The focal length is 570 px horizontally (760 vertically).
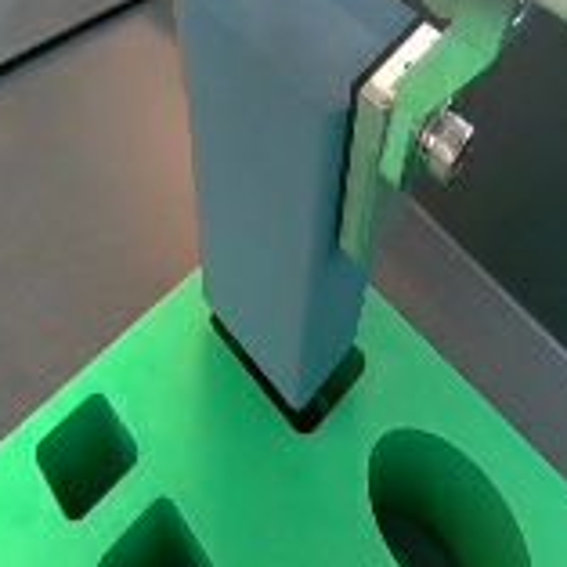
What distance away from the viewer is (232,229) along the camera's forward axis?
0.526 ft

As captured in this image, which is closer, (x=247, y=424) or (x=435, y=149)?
(x=435, y=149)

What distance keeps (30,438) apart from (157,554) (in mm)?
53

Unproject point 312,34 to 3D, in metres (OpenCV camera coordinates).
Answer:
(0.006, -0.039, 0.117)

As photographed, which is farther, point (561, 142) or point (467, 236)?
point (467, 236)

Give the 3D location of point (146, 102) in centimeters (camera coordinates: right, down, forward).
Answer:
(-8.7, -8.6, 35.0)

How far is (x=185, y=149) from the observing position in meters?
0.330

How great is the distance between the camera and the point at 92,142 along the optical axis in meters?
0.332

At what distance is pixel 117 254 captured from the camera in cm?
29.2

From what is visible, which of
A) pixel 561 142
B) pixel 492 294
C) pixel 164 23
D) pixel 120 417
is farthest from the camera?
pixel 164 23

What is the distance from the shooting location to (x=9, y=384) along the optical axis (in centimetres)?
25.4

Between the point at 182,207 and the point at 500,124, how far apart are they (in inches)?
6.54

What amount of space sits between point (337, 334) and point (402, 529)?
0.272ft

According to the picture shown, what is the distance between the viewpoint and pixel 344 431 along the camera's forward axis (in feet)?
0.639

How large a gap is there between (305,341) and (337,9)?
72 millimetres

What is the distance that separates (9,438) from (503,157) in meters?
0.233

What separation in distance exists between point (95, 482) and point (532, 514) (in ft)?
0.518

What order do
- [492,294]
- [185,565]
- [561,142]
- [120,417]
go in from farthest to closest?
[492,294], [561,142], [185,565], [120,417]

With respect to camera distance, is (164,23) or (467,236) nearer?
(467,236)

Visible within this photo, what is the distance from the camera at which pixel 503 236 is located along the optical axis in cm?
28.3

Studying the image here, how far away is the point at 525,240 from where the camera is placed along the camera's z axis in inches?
10.86

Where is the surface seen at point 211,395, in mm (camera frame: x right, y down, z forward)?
(-26, 29, 199)

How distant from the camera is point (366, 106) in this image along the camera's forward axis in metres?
0.111
